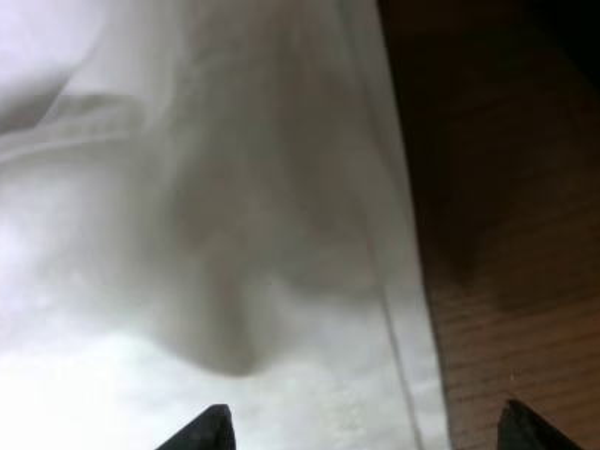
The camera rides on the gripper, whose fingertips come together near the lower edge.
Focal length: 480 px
What 3D move, in the hand's own frame, puts the fingertips on the white fabric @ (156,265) in cm? No need to be exact. Format: JSON Positive means right and down and forward.
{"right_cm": -5, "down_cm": -2, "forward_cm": 3}

